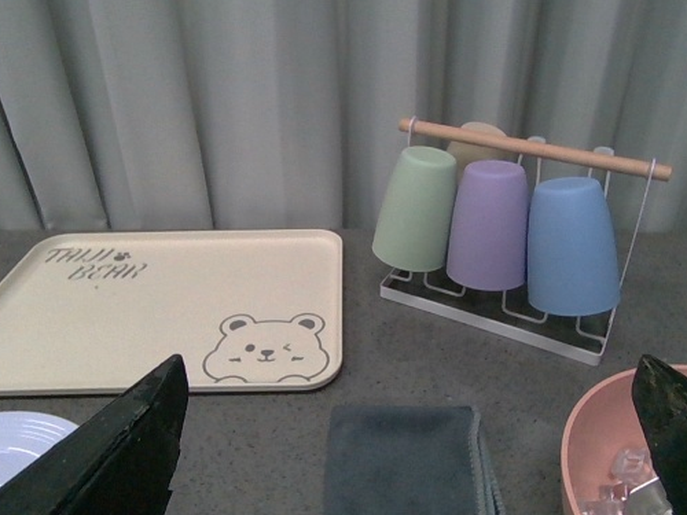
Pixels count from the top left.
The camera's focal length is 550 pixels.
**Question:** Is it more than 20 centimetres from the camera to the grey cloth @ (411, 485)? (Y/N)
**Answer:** Y

